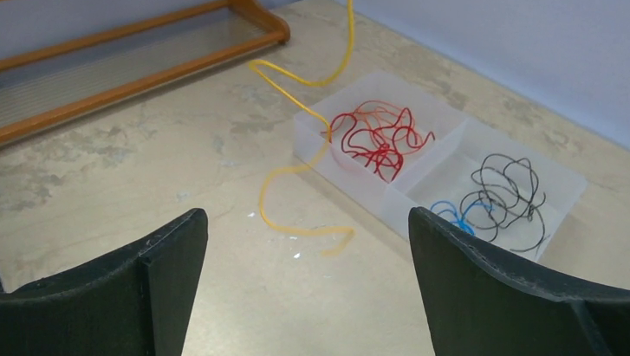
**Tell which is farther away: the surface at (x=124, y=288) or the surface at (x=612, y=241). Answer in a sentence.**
Of the two, the surface at (x=124, y=288) and the surface at (x=612, y=241), the farther is the surface at (x=612, y=241).

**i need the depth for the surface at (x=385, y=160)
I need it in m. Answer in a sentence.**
From the viewpoint of this photo, the surface at (x=385, y=160) is 0.474 m away.

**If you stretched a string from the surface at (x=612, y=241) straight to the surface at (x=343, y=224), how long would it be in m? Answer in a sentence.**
A straight line from the surface at (x=612, y=241) to the surface at (x=343, y=224) would be 0.303 m long.

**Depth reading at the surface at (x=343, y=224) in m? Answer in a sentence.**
From the viewpoint of this photo, the surface at (x=343, y=224) is 0.412 m away.

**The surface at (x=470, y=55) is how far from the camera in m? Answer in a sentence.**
Seen from the camera, the surface at (x=470, y=55) lies at a depth of 0.683 m.

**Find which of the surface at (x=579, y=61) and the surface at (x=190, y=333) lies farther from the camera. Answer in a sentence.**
From the camera's viewpoint, the farther of the surface at (x=579, y=61) and the surface at (x=190, y=333) is the surface at (x=579, y=61).

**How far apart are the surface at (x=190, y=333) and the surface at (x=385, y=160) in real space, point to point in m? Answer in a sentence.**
The segment joining the surface at (x=190, y=333) and the surface at (x=385, y=160) has a length of 0.293 m.

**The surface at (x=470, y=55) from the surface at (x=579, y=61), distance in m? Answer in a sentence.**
The Euclidean distance from the surface at (x=470, y=55) to the surface at (x=579, y=61) measures 0.174 m.

